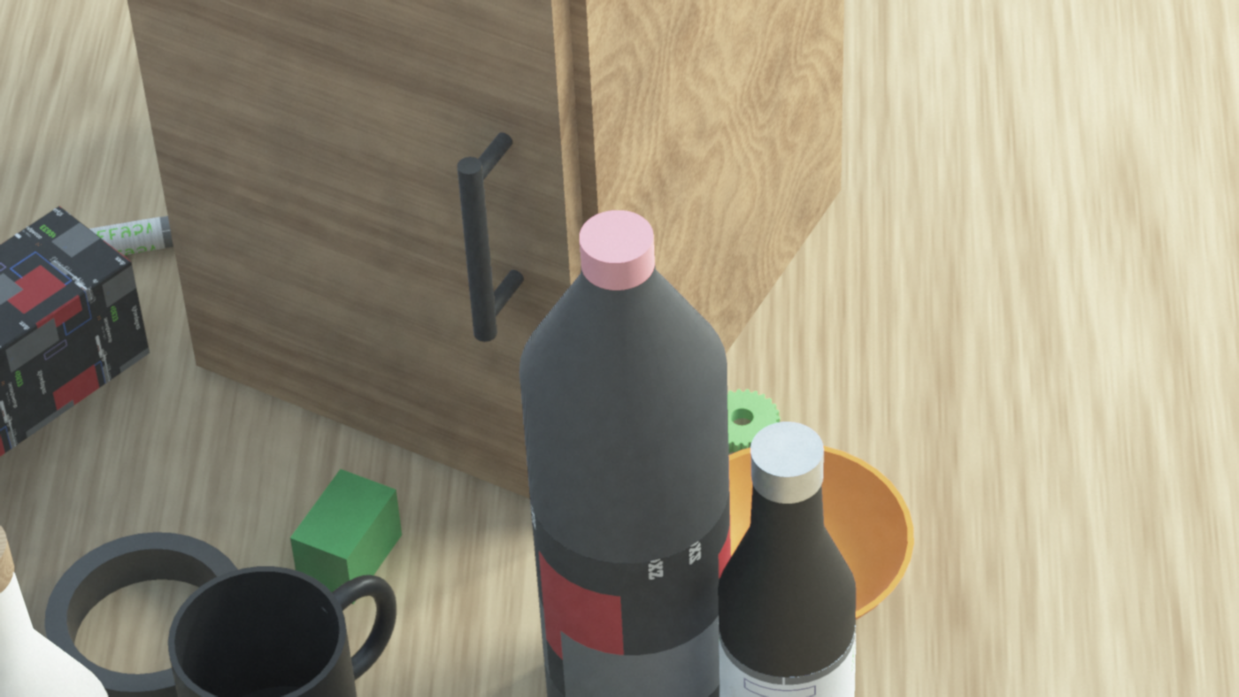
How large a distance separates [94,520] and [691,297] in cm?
31.8

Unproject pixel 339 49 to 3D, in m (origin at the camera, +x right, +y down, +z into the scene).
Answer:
(-0.125, -0.134, 1.520)

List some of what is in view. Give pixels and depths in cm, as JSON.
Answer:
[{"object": "mug", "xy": [274, 635], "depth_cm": 158.5}]

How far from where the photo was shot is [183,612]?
1535mm

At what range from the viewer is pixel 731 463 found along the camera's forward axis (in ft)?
5.459

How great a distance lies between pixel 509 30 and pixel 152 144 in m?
0.473

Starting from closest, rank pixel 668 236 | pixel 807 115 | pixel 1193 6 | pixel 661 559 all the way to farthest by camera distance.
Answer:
pixel 661 559, pixel 668 236, pixel 807 115, pixel 1193 6

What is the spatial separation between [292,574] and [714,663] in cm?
19.6

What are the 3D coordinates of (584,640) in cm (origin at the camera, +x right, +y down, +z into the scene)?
(-1.6, 13.0, 151.2)

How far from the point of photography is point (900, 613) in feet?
5.365

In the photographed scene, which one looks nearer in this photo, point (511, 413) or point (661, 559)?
point (661, 559)

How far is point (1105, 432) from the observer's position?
170.9 centimetres

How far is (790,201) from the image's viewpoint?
1.764 m

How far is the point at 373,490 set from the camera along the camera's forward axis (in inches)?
65.12

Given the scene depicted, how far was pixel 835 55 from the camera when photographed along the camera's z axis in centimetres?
175.0

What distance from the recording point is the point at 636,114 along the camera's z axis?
1.533m

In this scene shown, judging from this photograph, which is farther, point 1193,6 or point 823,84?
point 1193,6

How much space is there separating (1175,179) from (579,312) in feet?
1.778
